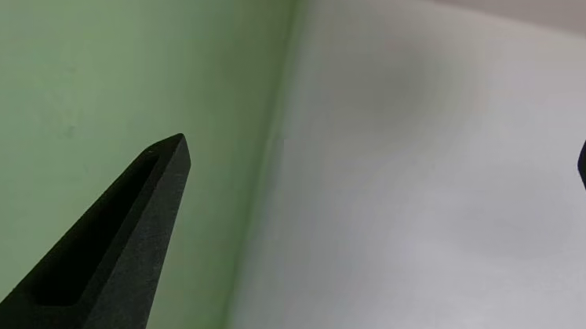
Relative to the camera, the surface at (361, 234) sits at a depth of 25.8 centimetres.
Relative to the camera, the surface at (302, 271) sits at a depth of 26.2 centimetres.
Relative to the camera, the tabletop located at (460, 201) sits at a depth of 25.0 centimetres.
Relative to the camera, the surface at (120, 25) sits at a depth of 27.6 centimetres.
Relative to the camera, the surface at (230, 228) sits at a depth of 26.7 centimetres.
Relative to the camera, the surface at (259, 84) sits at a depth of 26.5 centimetres.
